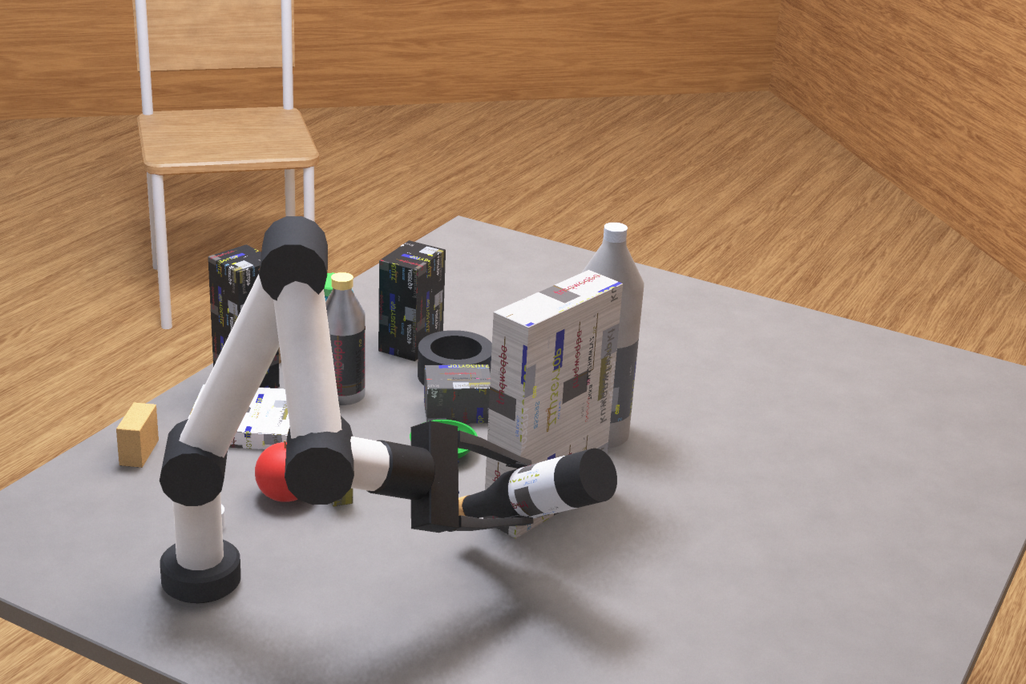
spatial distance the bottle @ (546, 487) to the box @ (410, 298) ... 0.6 metres
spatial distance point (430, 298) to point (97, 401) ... 1.6 metres
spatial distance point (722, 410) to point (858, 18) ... 3.5 metres
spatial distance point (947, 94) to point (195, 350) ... 2.5 metres
